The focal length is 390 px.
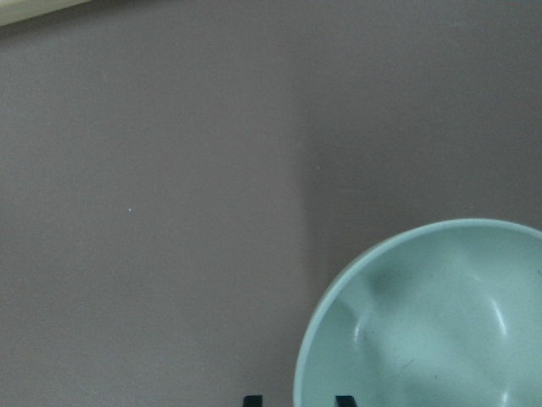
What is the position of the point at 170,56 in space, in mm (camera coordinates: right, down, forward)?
(-51, -75, 199)

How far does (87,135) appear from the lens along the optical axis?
0.653ft

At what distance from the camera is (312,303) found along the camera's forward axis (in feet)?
0.672

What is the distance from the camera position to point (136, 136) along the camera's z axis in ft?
0.655

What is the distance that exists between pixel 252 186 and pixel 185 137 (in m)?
0.042

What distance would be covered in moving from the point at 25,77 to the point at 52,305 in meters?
0.116

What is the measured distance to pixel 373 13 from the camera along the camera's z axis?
0.200m

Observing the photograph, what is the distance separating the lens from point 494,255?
0.181m

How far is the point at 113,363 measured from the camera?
8.00 inches

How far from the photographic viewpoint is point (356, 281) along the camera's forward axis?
0.196m

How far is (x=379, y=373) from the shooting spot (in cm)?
20.5

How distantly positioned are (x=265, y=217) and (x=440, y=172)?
94 mm

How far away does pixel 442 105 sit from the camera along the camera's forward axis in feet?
0.665

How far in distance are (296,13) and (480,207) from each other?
0.451 feet

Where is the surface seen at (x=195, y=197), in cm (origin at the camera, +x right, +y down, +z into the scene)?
(-3.9, -0.4, 20.1)

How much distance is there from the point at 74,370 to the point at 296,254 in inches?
5.09

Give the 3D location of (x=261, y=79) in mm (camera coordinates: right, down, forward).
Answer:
(-5, -64, 200)

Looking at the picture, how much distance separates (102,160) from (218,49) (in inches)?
3.21
